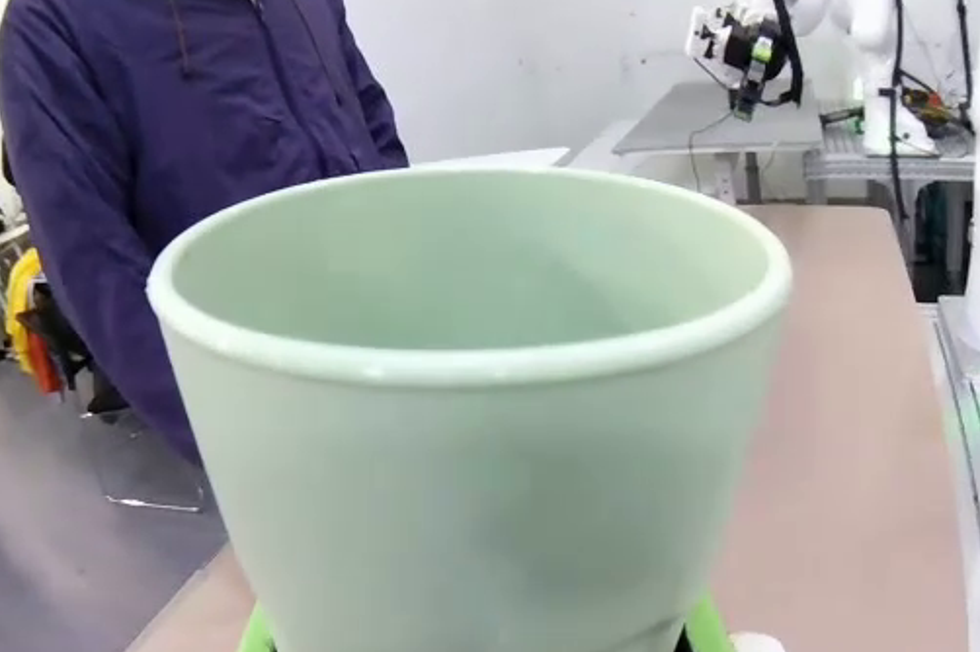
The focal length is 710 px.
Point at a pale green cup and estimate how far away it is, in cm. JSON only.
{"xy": [471, 385], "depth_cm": 6.3}
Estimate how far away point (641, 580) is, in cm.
8.1
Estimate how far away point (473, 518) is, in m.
0.07
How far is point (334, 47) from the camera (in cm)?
77.0
